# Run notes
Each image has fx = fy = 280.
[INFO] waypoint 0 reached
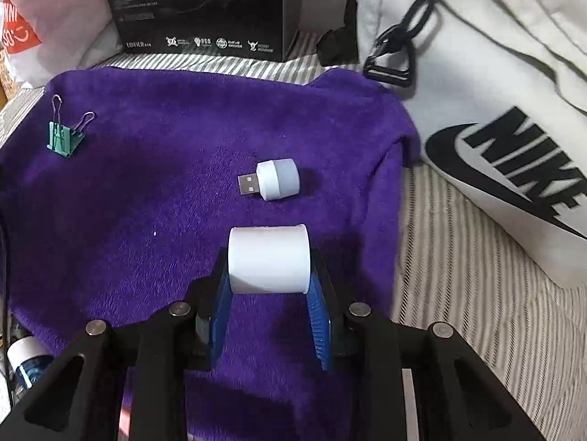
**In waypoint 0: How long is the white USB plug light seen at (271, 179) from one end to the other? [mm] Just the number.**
36

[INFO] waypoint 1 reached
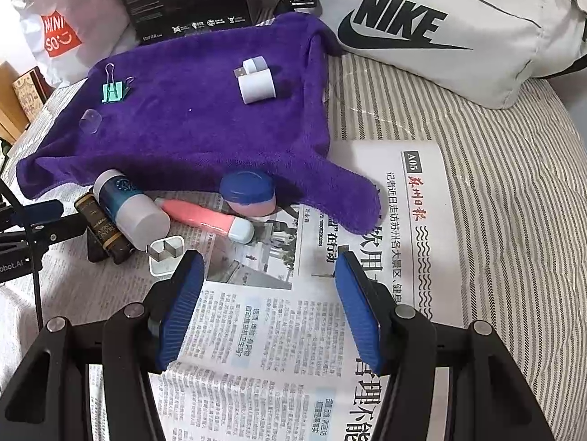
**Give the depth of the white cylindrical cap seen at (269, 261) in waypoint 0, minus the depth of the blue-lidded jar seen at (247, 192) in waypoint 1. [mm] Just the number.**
-78

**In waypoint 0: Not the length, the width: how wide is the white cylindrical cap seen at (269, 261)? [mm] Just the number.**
31

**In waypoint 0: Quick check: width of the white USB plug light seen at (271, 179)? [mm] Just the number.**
23

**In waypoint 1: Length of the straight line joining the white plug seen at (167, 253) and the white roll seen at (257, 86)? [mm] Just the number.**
167

